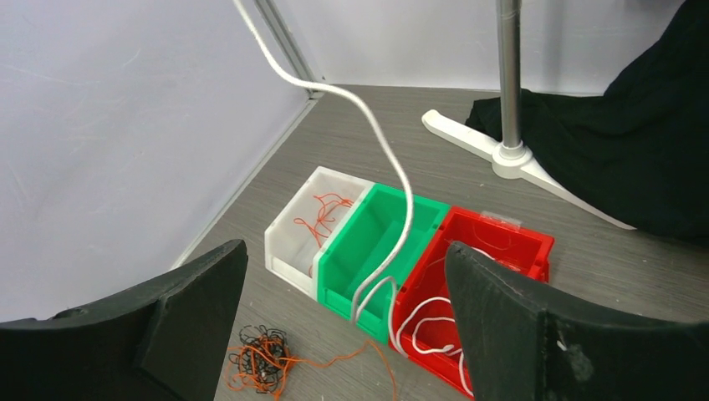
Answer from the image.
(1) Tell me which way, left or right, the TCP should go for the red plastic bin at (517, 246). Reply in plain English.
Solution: Relative to the gripper, the red plastic bin at (517, 246) is on the right.
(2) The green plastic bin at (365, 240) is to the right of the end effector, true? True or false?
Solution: true
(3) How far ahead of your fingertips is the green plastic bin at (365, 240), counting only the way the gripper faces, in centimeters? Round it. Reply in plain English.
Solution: Along the gripper's pointing direction, the green plastic bin at (365, 240) lies ahead of the fingertips by 22 cm.
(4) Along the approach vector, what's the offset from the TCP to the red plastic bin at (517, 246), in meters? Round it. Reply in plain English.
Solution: For the fingertips to be even with the red plastic bin at (517, 246), the arm must advance 0.14 m.
